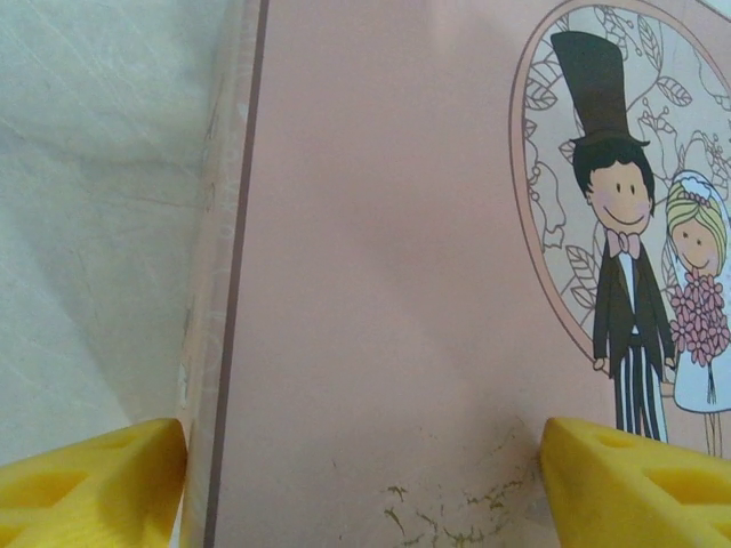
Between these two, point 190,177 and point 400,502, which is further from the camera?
point 190,177

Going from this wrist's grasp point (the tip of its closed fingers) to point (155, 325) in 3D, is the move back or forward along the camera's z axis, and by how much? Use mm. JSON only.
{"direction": "forward", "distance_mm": 49}

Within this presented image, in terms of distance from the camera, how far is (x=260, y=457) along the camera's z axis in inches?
2.98

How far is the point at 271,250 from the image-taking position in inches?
3.23

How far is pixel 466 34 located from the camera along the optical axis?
0.108m

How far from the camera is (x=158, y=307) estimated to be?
14.3 centimetres

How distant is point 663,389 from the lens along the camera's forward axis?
0.375ft

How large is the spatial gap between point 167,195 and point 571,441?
13.5cm

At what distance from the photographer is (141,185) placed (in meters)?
0.145

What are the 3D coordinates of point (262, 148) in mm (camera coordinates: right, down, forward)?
(-18, -24, 84)

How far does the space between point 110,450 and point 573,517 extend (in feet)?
0.273

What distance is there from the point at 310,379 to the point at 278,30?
69 mm

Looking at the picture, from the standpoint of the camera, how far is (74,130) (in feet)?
0.456

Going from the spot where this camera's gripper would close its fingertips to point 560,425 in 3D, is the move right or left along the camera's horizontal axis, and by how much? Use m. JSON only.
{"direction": "right", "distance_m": 0.038}

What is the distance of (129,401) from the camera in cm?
13.5

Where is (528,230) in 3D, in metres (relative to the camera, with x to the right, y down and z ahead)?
(0.040, -0.011, 0.106)

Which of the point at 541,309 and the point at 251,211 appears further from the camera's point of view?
the point at 541,309

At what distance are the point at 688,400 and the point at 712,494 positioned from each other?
0.060 metres

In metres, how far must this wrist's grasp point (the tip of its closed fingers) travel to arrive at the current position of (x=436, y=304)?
0.033

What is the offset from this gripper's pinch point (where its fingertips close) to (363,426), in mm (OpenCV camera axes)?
(0, -7, -9)

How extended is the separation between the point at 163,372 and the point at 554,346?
0.114 m

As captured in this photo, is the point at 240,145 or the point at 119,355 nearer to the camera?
the point at 240,145

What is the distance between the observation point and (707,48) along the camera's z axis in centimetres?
14.6

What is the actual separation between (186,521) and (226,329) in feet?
0.104

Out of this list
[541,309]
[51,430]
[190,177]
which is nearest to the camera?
[541,309]

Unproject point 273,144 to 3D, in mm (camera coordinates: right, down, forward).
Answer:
(-16, -25, 86)

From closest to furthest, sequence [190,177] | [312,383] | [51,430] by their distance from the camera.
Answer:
[312,383] → [51,430] → [190,177]
